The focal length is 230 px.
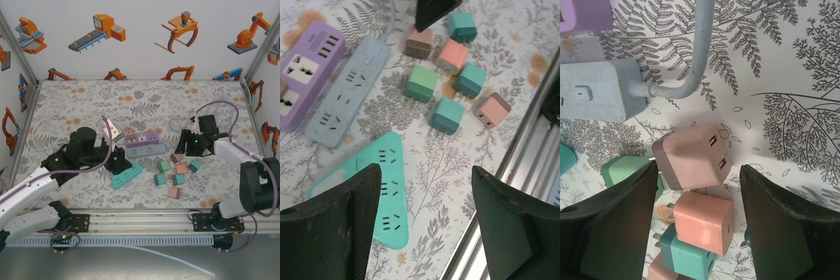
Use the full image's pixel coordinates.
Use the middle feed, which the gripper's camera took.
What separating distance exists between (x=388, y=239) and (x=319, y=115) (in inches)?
7.09

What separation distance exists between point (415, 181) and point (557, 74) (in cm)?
35.4

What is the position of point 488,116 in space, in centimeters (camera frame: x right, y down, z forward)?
(10.8, -3.7, 36.1)

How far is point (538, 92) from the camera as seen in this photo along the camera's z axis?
1.406 feet

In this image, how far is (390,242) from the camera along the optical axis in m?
0.278

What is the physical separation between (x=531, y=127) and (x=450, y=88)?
16.3cm

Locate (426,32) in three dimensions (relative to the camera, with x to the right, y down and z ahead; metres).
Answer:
(0.010, -0.172, 0.364)

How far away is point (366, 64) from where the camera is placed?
1.075 feet

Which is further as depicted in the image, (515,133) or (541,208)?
(515,133)

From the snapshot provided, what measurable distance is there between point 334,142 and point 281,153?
0.077m

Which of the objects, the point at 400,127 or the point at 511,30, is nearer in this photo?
the point at 400,127

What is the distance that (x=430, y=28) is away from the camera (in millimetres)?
399

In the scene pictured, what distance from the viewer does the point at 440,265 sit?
1.043ft

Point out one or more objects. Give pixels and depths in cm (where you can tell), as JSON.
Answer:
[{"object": "metal rail", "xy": [542, 152], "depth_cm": 39.9}, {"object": "teal power strip", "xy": [380, 192]}, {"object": "purple socket block", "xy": [304, 71], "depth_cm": 30.5}]

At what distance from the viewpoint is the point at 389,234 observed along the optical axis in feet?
0.918

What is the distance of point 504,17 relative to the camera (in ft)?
1.466

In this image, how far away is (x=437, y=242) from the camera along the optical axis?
0.324m

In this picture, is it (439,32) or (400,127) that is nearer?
(400,127)
